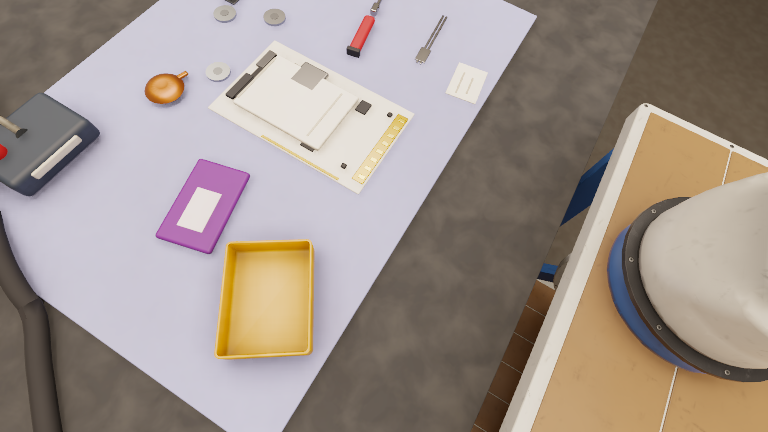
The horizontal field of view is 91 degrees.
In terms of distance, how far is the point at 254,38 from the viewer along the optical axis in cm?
60.8

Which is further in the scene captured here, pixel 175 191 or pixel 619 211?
pixel 175 191

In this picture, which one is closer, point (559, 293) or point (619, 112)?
point (559, 293)

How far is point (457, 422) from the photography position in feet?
1.391

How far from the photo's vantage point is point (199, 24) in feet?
2.005

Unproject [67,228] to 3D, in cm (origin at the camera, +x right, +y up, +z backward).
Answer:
(-39.5, -1.6, -47.1)

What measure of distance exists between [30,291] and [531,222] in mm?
620

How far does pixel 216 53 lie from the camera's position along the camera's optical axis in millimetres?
591

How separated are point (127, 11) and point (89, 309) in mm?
489

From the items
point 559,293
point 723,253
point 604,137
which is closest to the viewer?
point 723,253

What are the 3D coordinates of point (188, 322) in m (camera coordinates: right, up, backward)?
(-0.228, -0.124, -0.438)

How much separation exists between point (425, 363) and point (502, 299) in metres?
0.127

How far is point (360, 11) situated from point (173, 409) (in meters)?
0.638

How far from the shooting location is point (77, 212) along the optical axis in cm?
47.9

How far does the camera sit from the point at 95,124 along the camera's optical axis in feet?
1.736

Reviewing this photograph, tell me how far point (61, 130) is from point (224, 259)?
0.282 meters

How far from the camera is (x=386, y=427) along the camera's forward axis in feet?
1.369

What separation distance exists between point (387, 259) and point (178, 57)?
452 mm

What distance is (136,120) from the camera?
536 mm

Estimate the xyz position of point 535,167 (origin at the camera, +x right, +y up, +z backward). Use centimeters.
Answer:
(22.5, 7.2, -55.8)

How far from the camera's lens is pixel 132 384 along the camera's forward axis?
417mm

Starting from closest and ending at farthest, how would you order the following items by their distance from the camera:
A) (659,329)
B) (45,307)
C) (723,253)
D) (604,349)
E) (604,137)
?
(723,253) → (659,329) → (604,349) → (45,307) → (604,137)

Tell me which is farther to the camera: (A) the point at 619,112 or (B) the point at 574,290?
(A) the point at 619,112
